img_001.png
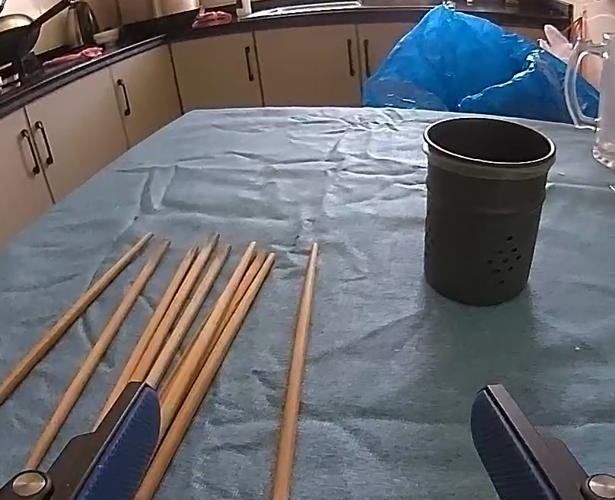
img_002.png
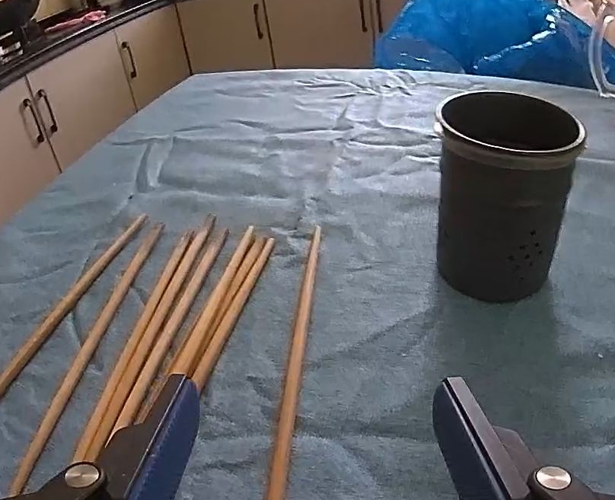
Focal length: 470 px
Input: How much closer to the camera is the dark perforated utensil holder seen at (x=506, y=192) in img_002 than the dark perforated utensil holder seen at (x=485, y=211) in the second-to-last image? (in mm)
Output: 38 millimeters
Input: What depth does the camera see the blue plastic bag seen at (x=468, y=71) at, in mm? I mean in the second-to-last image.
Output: approx. 812 millimeters
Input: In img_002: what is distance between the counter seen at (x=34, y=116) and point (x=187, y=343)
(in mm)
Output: approx. 1093 millimeters
